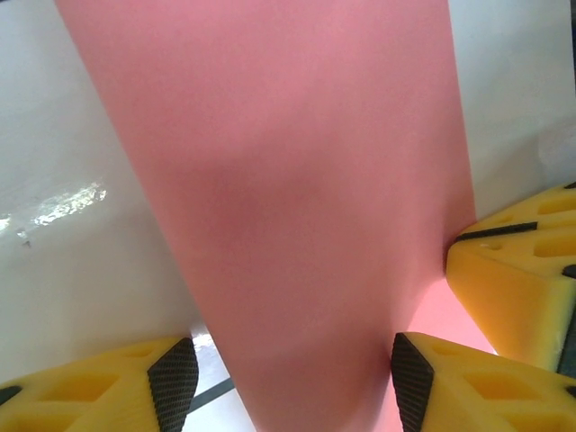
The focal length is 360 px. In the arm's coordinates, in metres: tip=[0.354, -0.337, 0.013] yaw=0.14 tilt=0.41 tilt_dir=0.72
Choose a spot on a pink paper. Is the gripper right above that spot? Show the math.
Pink paper: at (297, 180)
Where the gripper would land: (289, 343)
Offset right in the picture ≈ 0.001 m
Offset up in the picture ≈ 0.044 m
Picture right, in the arm's axes = (cos(yaw), sin(yaw)) = (cos(0.14), sin(0.14)) = (0.990, 0.140)
Picture up, in the arm's axes = (-sin(yaw), cos(yaw)) = (-0.140, 0.990)
Move = offset right × picture right + offset up × picture up = 0.001 × (0.990, 0.140) + 0.044 × (-0.140, 0.990) = (-0.005, 0.044) m
Target = tip + move = (0.354, -0.337) + (-0.005, 0.044) = (0.349, -0.293) m
Length of the move = √((-0.005)² + 0.044²) = 0.044 m
Lined up (within 0.02 m)? 0.044 ≥ 0.02, so no
